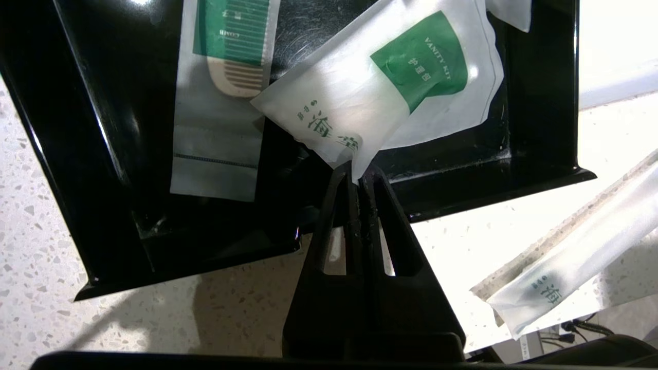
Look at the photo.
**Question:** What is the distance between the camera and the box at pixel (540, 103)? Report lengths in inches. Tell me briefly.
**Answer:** The estimated depth of the box at pixel (540, 103) from the camera is 5.9 in.

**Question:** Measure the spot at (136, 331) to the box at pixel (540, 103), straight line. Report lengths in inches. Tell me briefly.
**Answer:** The distance of the spot at (136, 331) from the box at pixel (540, 103) is about 9.1 in.

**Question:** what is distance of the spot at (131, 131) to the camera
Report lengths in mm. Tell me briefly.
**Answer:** The z-distance from the camera to the spot at (131, 131) is 152 mm.

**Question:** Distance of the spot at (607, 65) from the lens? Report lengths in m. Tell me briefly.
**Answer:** From the lens, the spot at (607, 65) is about 0.180 m away.

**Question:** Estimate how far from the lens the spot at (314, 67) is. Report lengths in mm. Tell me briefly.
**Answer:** In camera coordinates, the spot at (314, 67) has a depth of 117 mm.

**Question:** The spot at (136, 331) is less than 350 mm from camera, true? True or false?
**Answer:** true

